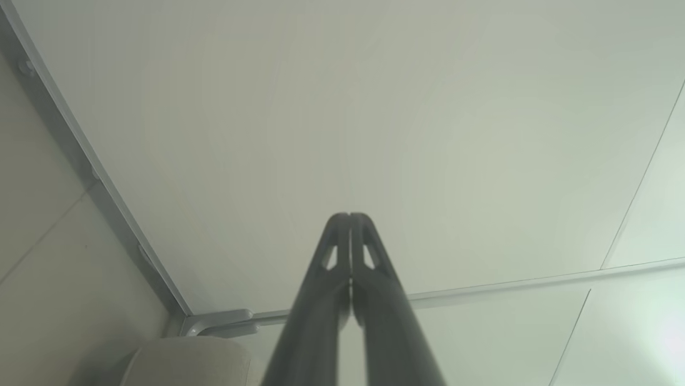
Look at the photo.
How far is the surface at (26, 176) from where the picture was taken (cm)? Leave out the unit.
55.2
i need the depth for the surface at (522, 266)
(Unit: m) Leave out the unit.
0.837
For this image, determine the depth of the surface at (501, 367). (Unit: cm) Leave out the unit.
111.8
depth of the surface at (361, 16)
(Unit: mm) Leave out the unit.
487
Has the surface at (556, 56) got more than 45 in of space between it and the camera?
No.
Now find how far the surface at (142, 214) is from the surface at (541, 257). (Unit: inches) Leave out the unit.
35.1
